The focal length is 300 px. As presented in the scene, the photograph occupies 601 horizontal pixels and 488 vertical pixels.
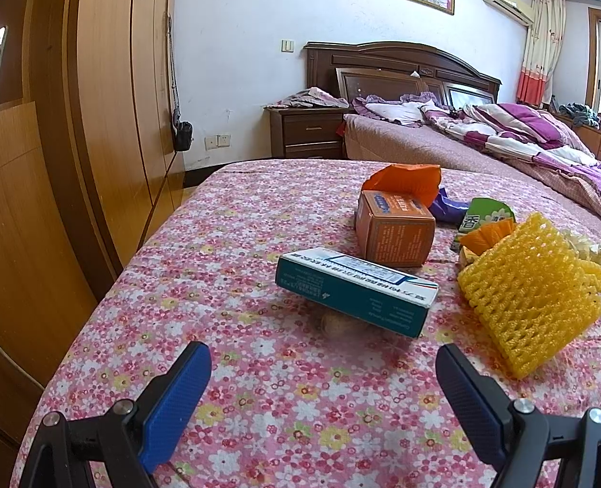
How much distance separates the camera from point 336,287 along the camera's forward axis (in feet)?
0.501

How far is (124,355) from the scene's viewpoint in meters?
0.149

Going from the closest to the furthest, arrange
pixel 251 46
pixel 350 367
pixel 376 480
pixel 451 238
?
pixel 376 480
pixel 350 367
pixel 451 238
pixel 251 46

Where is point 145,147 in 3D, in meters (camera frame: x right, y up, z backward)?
(-0.501, 0.313, -0.817)

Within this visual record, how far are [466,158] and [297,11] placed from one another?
5.266ft

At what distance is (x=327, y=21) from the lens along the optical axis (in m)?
1.700

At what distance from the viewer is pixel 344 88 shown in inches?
73.49

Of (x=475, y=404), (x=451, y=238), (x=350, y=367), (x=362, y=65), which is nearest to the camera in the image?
(x=475, y=404)

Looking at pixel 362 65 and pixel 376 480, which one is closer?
pixel 376 480

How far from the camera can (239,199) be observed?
335 millimetres

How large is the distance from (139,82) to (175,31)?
1.205m

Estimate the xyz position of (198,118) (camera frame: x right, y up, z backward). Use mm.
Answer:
(-711, 863, -1815)

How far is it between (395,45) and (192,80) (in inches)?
60.94

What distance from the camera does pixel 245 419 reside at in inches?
4.70

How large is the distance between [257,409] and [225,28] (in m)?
2.156

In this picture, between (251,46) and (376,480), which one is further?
(251,46)

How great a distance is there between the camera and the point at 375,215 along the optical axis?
196 mm

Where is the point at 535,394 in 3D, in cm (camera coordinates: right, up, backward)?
(12.9, -8.2, -10.8)

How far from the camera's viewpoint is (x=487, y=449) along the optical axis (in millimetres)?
55

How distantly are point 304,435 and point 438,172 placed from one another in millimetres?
208

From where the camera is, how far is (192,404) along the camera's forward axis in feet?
0.300

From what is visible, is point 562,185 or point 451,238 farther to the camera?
point 562,185

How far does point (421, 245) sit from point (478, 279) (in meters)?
0.059
